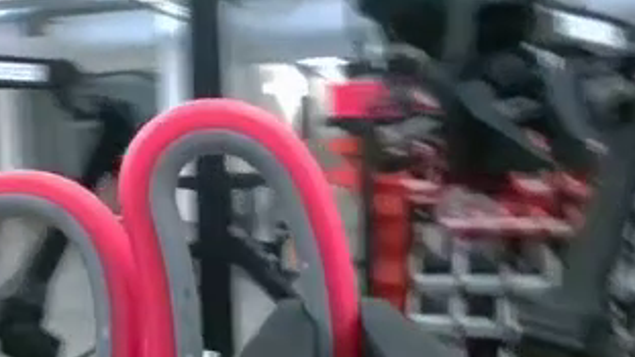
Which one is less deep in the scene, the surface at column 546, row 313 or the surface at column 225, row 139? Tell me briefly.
Looks like the surface at column 225, row 139.
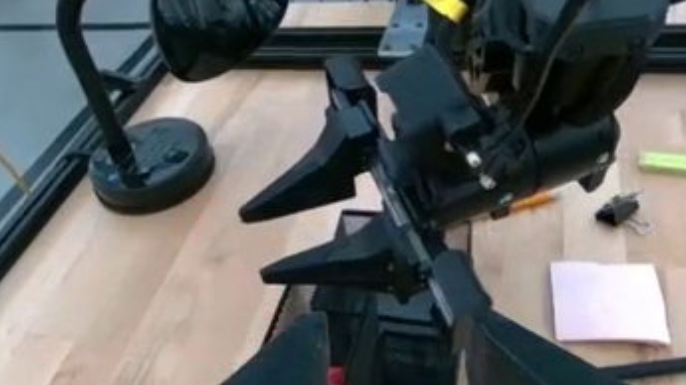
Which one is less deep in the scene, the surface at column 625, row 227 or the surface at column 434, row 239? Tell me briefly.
Looks like the surface at column 434, row 239.
